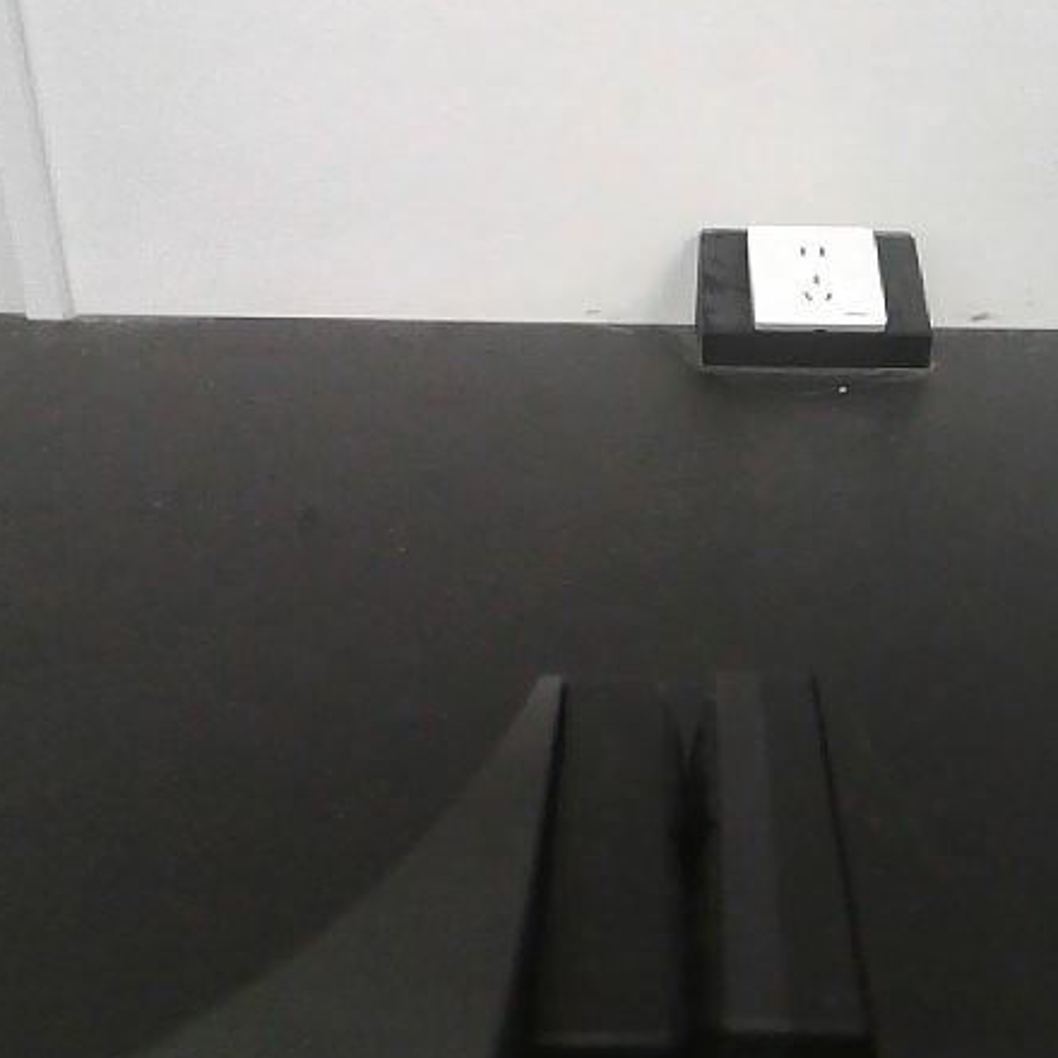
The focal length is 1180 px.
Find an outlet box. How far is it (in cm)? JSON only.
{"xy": [816, 275], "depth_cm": 76.4}
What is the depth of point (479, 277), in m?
0.81
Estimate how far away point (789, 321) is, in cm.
74.2
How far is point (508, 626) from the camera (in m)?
0.46
